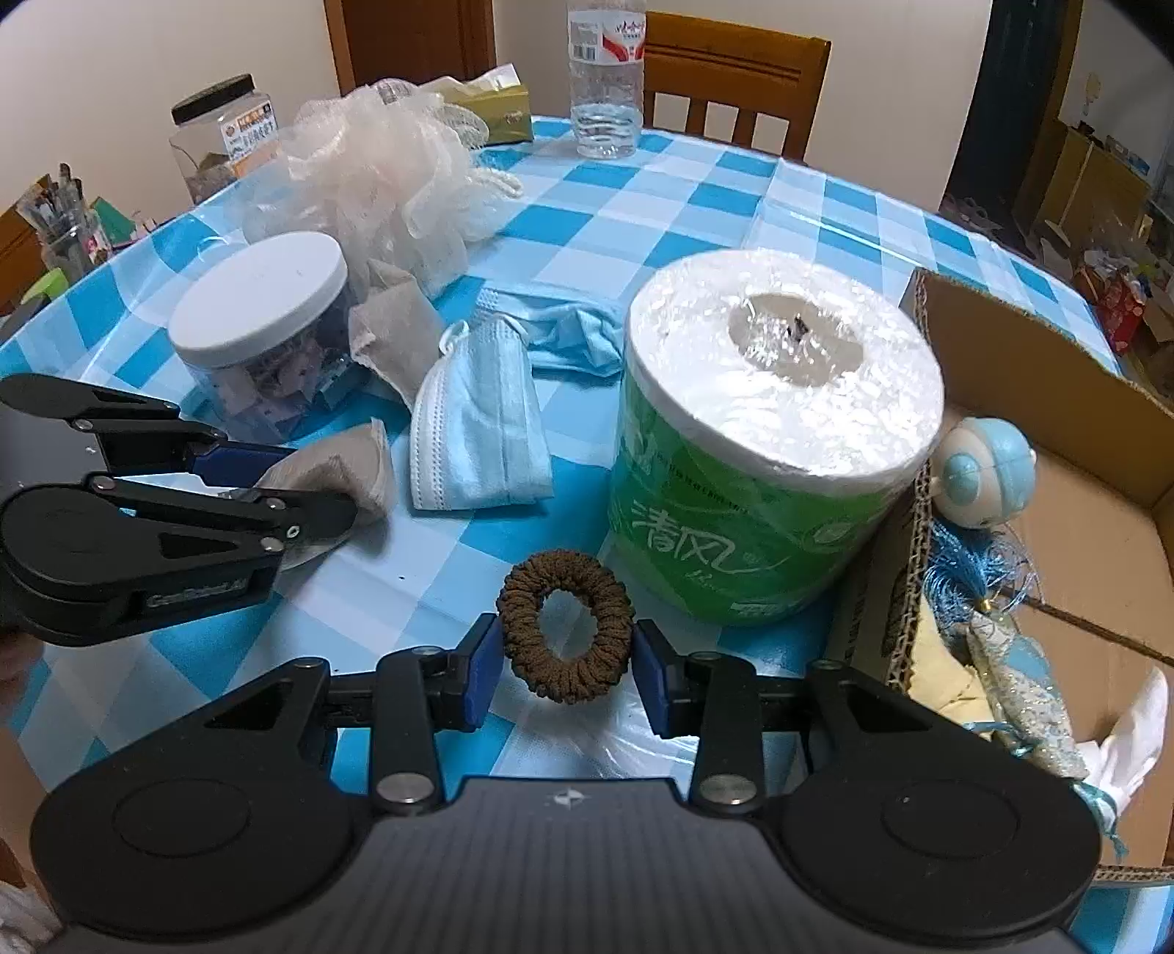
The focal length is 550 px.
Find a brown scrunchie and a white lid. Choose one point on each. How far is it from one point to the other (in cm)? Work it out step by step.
Brown scrunchie: pixel (585, 677), depth ≈ 14.8 cm
White lid: pixel (254, 299), depth ≈ 20.8 cm
Gap across the image ≈ 20.6 cm
Depth gap = 20.8 − 14.8 = 6.0 cm
Total distance = √(gap across the image² + depth gap²) = √(20.6² + 6.0²) = 21.5 cm
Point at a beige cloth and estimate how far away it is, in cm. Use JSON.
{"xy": [947, 687], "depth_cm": 13.8}
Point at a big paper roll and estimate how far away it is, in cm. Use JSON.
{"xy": [780, 405], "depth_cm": 12.5}
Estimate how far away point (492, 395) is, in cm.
22.0
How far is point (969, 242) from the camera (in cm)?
39.2
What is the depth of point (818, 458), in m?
0.116
